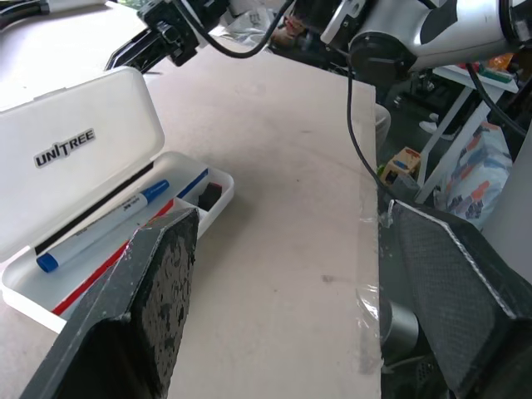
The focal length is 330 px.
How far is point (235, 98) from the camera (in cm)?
49.0
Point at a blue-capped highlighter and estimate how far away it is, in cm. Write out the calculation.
Pixel: (86, 237)
Endpoints: (41, 267), (168, 184)
Span in pixels = sqrt((168 - 41)^2 + (267 - 184)^2) = 152 px
Actual span ≈ 12.2 cm
Distance = focal length * actual span / span in pixels = 330 * 12.2 / 152 = 26.5 cm
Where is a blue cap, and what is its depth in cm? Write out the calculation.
Pixel: (158, 189)
Endpoints: (145, 197), (168, 182)
Span in pixels = sqrt((168 - 145)^2 + (197 - 182)^2) = 27 px
Actual span ≈ 2.6 cm
Distance = focal length * actual span / span in pixels = 330 * 2.6 / 27 = 31.8 cm
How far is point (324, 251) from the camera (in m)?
0.30
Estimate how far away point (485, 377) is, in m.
0.06
